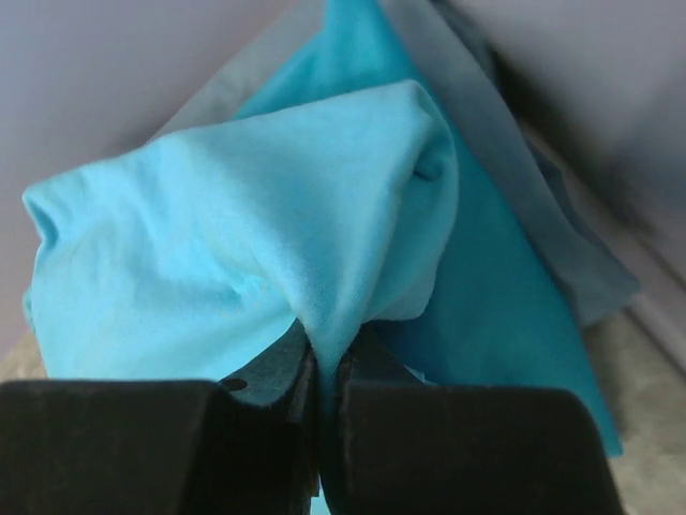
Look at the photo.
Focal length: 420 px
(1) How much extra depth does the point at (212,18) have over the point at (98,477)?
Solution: That's about 21.2 cm.
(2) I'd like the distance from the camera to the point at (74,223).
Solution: Around 22.7 cm.
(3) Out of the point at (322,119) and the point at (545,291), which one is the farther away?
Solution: That would be the point at (545,291).
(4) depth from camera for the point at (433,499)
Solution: I'd estimate 2.9 cm.
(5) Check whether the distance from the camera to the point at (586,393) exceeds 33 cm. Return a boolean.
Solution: False
